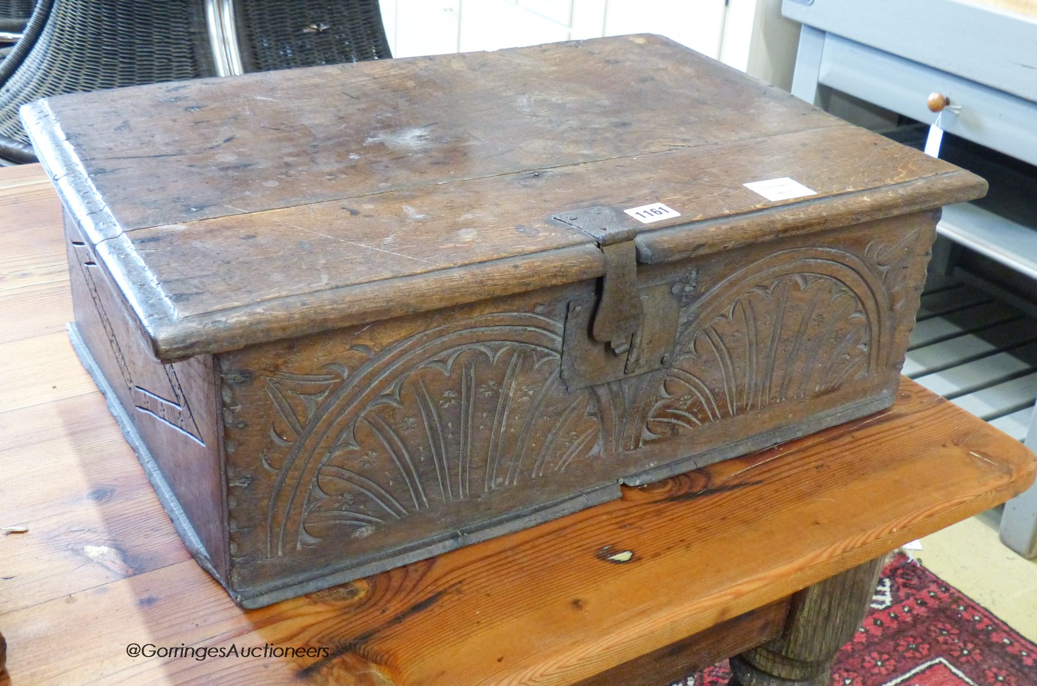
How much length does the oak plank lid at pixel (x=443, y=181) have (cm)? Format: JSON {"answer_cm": 67.0}
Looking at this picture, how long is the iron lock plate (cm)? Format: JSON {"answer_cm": 11.9}
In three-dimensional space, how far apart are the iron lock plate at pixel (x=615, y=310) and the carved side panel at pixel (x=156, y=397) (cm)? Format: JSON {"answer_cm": 32.7}
